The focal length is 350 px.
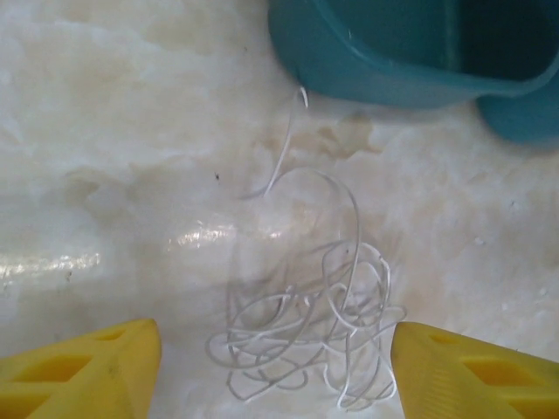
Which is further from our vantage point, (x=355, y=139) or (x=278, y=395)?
(x=355, y=139)

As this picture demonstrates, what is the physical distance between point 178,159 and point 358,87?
0.316ft

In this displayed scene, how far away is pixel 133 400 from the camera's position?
3.08 inches

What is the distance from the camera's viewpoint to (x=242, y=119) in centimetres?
18.5

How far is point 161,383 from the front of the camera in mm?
162

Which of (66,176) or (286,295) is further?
(286,295)

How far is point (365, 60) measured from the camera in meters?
0.138

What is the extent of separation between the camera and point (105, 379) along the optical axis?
65 mm

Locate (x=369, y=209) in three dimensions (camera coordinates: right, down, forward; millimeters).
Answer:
(60, -2, 213)

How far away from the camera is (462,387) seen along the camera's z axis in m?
0.061

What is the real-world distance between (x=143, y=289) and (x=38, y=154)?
76 mm

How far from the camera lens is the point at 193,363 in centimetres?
16.8

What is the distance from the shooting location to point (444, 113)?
0.796 ft

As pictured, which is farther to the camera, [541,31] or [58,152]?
[541,31]

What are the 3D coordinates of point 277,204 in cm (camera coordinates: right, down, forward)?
(0.2, -0.4, 19.0)

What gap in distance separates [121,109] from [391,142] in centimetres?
16.1

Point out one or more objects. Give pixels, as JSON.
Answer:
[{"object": "white cable", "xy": [306, 335]}]
